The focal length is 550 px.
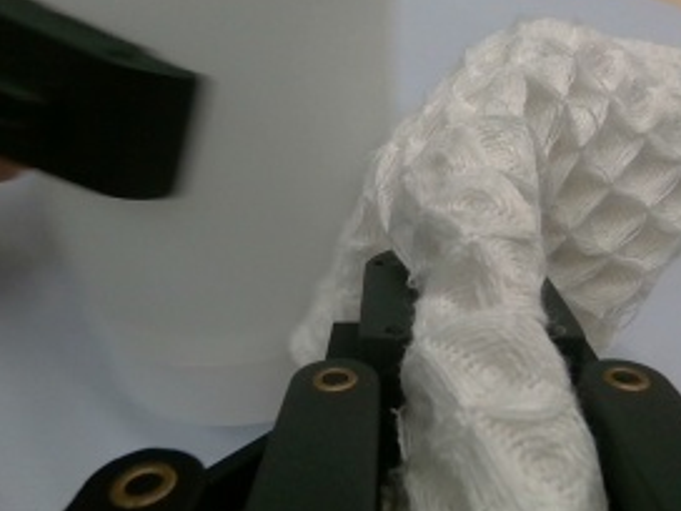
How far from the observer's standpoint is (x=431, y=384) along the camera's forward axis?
2.69 inches

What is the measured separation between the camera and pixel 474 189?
0.09 meters

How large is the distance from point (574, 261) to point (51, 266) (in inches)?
7.23

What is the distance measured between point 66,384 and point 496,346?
0.15 meters

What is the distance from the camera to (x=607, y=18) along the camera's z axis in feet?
1.08

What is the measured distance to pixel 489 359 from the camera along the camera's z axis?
0.224 ft

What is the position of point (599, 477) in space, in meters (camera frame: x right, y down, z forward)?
(0.030, 0.026, 0.059)

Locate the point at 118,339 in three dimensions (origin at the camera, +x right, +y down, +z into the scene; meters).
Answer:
(-0.070, 0.027, 0.182)

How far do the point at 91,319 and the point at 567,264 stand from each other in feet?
0.51

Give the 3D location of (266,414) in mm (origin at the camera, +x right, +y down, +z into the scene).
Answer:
(-22, 49, 169)

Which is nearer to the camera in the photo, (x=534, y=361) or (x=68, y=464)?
(x=534, y=361)

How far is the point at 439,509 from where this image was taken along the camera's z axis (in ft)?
0.20

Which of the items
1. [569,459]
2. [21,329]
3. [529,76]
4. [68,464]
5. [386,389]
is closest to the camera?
[569,459]

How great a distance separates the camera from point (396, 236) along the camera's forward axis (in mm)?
104

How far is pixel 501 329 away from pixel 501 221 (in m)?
0.02

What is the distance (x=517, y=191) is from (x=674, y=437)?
43mm

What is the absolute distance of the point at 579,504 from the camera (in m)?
0.06

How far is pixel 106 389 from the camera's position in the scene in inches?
6.97

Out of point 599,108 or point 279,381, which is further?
point 279,381

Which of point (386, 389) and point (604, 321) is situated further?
point (604, 321)

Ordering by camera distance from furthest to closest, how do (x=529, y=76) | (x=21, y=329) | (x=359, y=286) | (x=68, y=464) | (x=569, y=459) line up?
(x=21, y=329)
(x=68, y=464)
(x=359, y=286)
(x=529, y=76)
(x=569, y=459)

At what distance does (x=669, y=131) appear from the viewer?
0.11 metres

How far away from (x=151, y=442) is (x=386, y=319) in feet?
0.35
